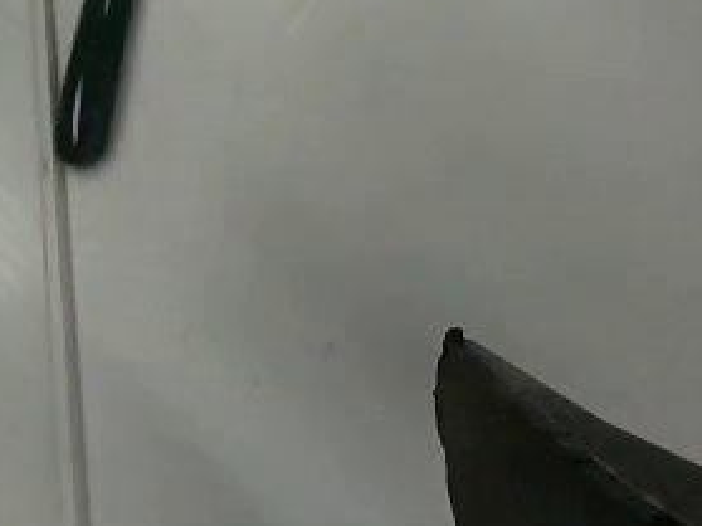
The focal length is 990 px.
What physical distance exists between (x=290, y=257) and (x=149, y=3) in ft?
0.265

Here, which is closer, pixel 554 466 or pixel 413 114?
pixel 554 466

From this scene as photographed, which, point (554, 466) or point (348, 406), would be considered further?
point (348, 406)

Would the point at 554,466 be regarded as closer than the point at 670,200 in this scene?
Yes

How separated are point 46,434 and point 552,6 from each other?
0.612 ft

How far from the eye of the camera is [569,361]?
293 millimetres

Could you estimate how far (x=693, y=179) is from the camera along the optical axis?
28.8 centimetres

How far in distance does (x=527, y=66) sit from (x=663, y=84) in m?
0.037

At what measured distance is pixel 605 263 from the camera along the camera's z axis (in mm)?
289

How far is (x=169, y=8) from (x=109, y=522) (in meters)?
0.150

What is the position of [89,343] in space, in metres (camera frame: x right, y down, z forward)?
(-0.075, 0.023, 0.280)

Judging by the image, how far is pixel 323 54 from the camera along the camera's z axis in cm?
27.3

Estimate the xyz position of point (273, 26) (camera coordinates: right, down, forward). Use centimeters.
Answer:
(-2.2, -6.5, 27.1)

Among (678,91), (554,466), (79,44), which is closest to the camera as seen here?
(554,466)

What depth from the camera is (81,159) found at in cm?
26.8

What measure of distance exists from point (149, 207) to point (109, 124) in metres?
0.026

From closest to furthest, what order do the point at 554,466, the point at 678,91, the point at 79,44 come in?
the point at 554,466 < the point at 79,44 < the point at 678,91

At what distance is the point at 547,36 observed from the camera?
0.912ft

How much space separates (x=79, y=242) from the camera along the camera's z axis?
0.903ft

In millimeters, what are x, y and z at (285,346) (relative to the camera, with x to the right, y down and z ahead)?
(-19, 24, 285)

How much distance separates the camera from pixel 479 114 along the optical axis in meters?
0.280

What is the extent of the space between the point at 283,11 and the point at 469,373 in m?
0.162

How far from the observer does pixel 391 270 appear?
28.4 cm
